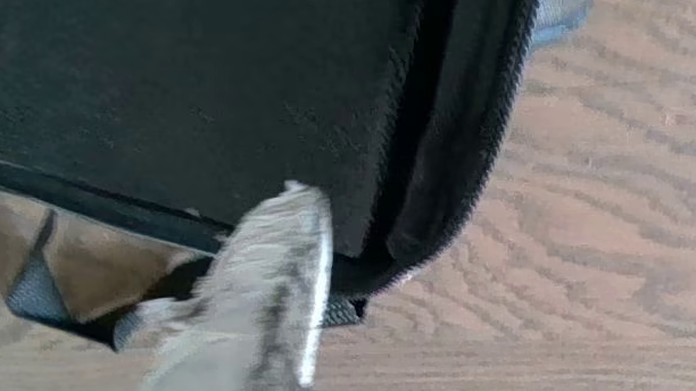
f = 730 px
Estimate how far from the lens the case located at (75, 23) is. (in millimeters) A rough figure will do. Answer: 162 mm
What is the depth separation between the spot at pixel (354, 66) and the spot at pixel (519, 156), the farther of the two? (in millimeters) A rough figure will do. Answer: 156 mm
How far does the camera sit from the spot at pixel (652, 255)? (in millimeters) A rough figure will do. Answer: 312 mm
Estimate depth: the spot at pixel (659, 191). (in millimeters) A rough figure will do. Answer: 297 mm
